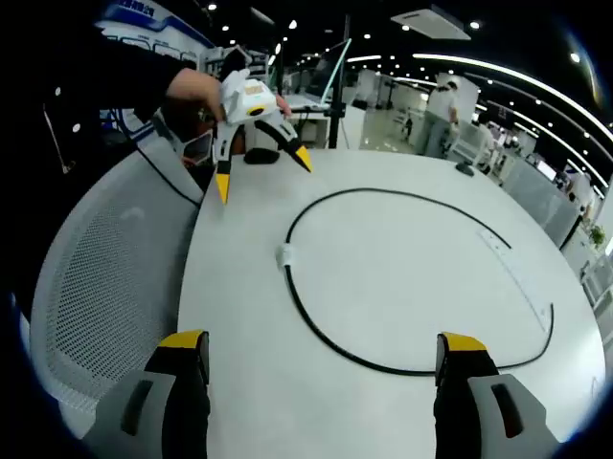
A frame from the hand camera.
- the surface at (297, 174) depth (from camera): 44.7 cm
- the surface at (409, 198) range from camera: 39.1 cm
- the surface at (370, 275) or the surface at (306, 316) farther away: the surface at (370, 275)
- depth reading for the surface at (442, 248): 28.4 cm
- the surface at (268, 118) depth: 29.0 cm
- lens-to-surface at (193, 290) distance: 21.8 cm
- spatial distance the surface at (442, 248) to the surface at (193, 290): 37.0 cm
